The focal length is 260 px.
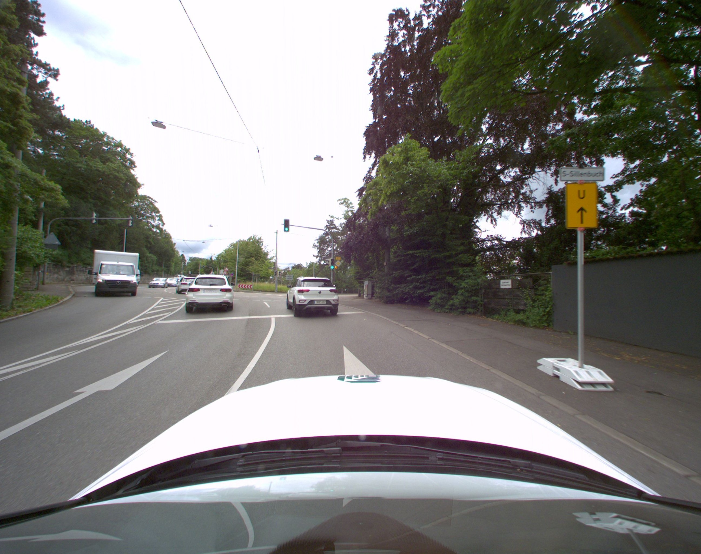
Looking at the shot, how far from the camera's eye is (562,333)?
22.4 ft

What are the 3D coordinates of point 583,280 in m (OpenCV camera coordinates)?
(5.84, 0.14, 6.73)

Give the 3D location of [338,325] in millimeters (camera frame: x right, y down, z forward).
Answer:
(-542, 1573, 8341)

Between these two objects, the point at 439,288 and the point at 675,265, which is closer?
the point at 675,265

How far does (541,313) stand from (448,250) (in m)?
4.80

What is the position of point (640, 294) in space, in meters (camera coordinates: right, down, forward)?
(6.02, 0.41, 5.54)

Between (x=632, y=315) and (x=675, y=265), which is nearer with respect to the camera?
(x=675, y=265)

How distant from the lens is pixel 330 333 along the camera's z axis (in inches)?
283

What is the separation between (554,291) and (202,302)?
12.1m

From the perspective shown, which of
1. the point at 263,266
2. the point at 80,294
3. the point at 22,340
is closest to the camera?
the point at 22,340

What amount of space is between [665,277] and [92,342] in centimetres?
1288

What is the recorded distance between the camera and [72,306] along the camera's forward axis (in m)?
12.5

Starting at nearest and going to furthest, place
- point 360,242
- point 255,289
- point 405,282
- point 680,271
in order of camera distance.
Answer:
point 680,271 < point 405,282 < point 360,242 < point 255,289

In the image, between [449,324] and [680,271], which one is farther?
[449,324]

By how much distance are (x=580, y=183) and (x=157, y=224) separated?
98.9 metres

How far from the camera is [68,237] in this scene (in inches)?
1130

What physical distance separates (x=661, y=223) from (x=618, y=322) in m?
6.27

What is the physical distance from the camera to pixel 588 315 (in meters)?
6.59

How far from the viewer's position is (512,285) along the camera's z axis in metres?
8.87

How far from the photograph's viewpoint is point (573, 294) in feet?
23.0

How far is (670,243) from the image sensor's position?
405 inches

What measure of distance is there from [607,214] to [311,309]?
11.7m

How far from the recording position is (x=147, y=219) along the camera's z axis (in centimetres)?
7608
